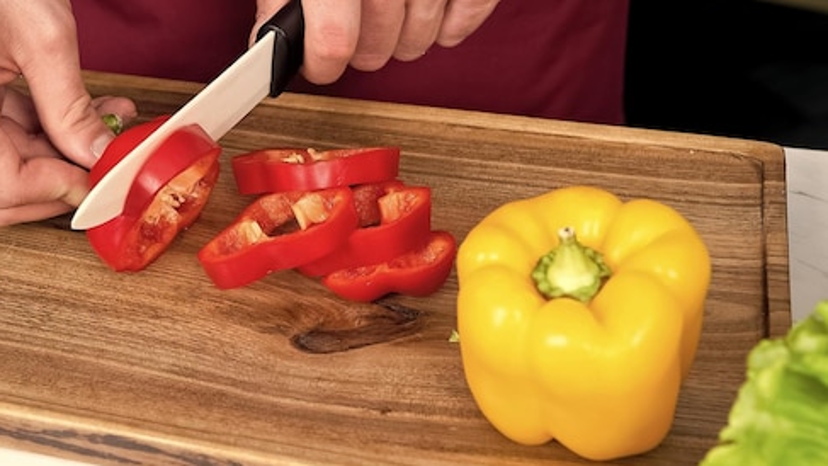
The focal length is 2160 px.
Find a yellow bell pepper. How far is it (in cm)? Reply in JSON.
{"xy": [582, 320], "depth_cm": 74.2}
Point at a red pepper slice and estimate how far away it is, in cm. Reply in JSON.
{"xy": [313, 169], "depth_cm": 86.3}
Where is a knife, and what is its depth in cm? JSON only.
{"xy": [209, 107], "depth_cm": 84.8}
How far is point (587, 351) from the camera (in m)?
0.74
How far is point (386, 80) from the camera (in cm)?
99.4
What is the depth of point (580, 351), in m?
0.74
